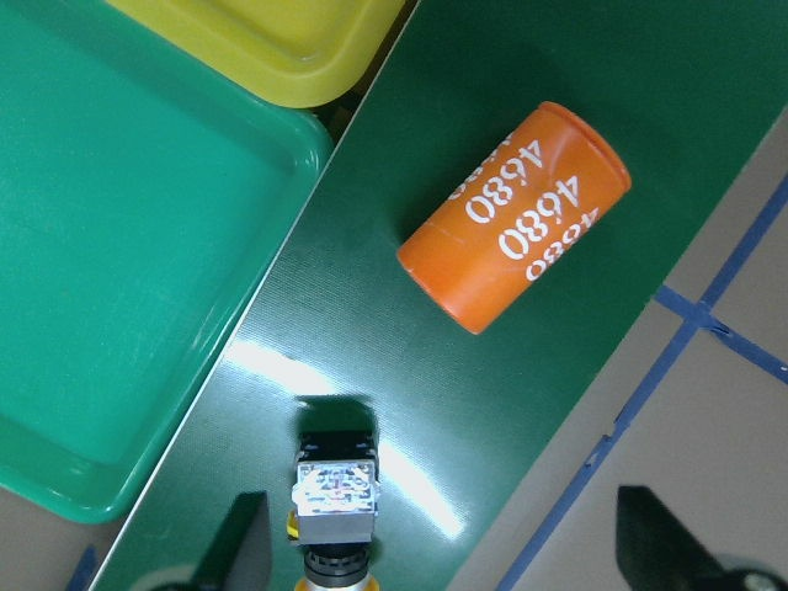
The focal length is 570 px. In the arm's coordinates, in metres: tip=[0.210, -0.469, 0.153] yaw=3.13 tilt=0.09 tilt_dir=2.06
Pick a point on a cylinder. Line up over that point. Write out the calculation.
Cylinder: pixel (554, 177)
Going straight down, the gripper lands at: (413, 383)
Error right in the picture ≈ 0.048 m
Error up in the picture ≈ 0.088 m
Picture right, in the arm's axes = (cos(yaw), sin(yaw)) = (cos(3.13), sin(3.13)) = (-1.000, 0.012)
Picture up, in the arm's axes = (-sin(yaw), cos(yaw)) = (-0.012, -1.000)
Move = error right × picture right + error up × picture up = 0.048 × (-1.000, 0.012) + 0.088 × (-0.012, -1.000) = (-0.049, -0.087) m
Target = tip + move = (0.210, -0.469) + (-0.049, -0.087) = (0.161, -0.556) m
Length of the move = √((-0.049)² + (-0.087)²) = 0.100 m
Lined up before the move (within 0.02 m)? 0.100 ≥ 0.02, so no
